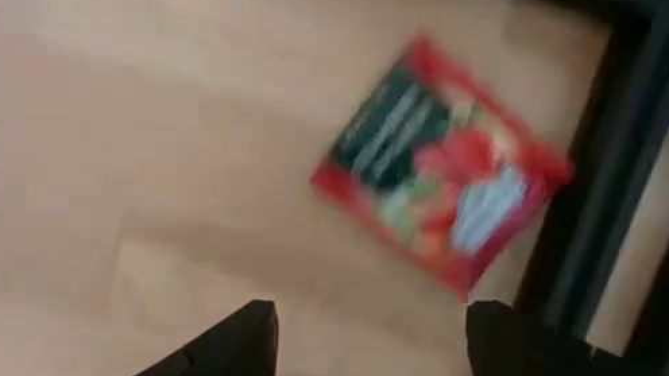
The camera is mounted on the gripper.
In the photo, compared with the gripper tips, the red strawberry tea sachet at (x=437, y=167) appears higher.
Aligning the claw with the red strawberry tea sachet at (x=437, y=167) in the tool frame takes 3.1 centimeters right and 2.1 centimeters up.
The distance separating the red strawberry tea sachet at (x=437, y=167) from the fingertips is 8.0 centimeters.
